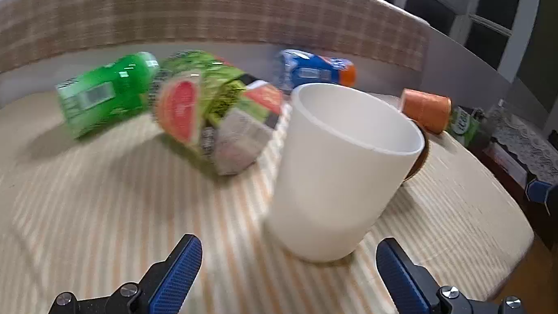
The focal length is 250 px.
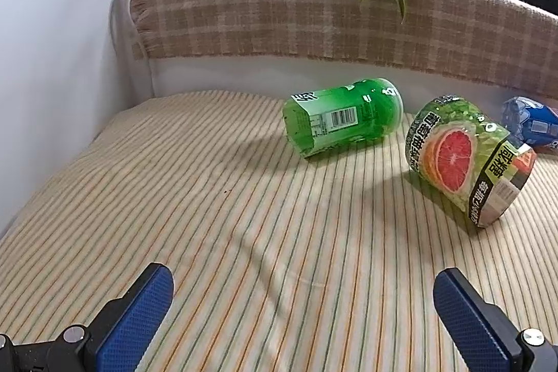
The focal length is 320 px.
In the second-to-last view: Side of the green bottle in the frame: left.
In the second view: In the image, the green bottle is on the right.
